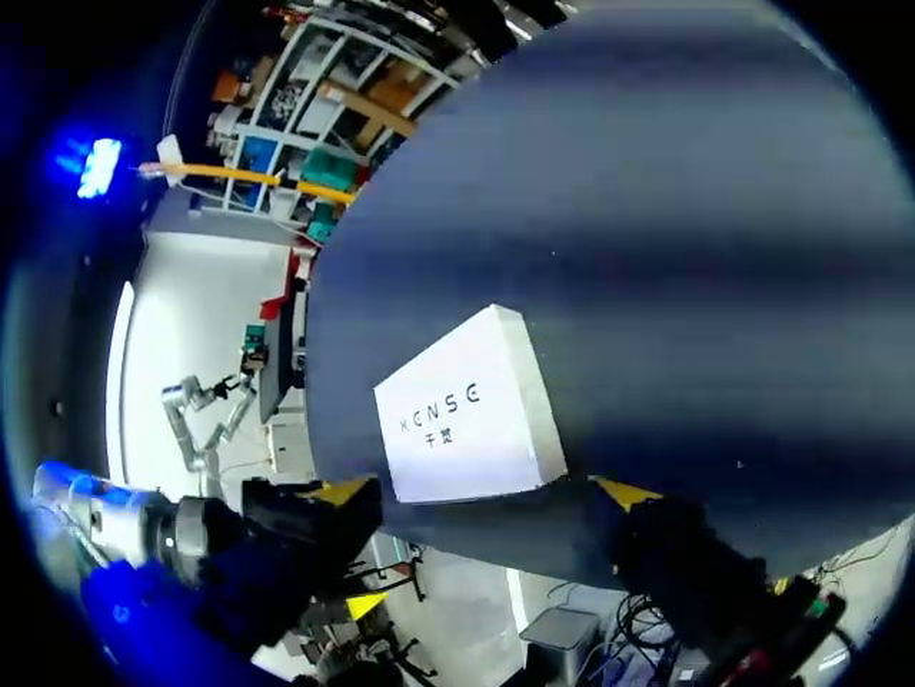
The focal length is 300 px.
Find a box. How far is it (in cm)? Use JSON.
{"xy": [458, 415], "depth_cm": 25.8}
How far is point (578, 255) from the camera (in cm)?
22.5
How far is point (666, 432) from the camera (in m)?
0.173
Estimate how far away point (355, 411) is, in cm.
49.6
